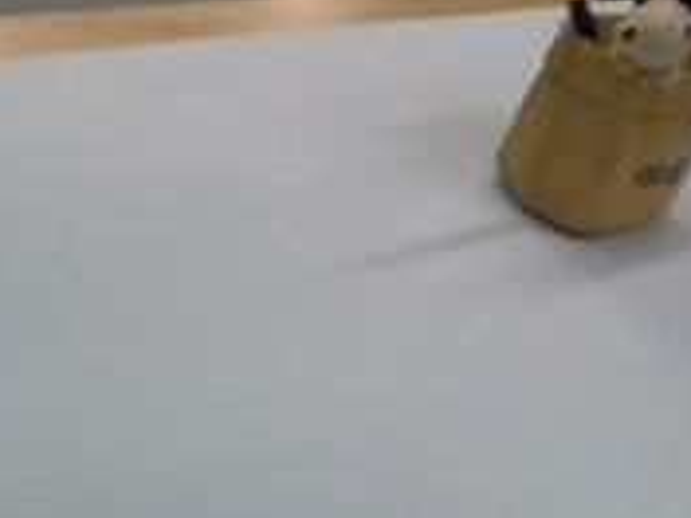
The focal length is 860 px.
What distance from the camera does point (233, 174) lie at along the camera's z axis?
361 millimetres

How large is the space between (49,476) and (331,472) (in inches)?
3.01

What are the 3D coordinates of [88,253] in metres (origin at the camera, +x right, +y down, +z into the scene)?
(-0.091, -0.002, 0.297)

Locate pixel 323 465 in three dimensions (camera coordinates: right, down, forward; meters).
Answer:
(-0.007, 0.058, 0.243)

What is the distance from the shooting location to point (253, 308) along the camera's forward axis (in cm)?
29.2

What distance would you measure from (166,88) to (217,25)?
0.491 feet

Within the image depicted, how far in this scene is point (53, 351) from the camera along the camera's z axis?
255 mm

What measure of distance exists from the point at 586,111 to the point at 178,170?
0.554ft

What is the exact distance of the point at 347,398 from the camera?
267 mm

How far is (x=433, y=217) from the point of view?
0.364 meters

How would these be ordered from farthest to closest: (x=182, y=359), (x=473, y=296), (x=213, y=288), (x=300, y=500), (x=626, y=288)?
(x=626, y=288)
(x=473, y=296)
(x=213, y=288)
(x=182, y=359)
(x=300, y=500)

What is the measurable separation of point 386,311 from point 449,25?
31.9cm

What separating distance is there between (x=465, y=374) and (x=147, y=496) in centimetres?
11.5

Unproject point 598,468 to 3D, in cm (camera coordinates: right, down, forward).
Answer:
(7.6, 6.3, 26.6)

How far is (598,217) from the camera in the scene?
1.194 ft

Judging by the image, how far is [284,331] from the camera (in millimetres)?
286

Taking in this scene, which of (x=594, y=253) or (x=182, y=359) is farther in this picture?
(x=594, y=253)

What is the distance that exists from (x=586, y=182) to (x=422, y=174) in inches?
2.92

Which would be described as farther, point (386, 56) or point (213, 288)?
point (386, 56)

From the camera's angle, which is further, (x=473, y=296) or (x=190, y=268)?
(x=473, y=296)

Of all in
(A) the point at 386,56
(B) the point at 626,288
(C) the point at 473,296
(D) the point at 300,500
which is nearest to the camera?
(D) the point at 300,500

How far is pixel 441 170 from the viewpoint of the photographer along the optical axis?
40.0 centimetres

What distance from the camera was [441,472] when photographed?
25.1 centimetres
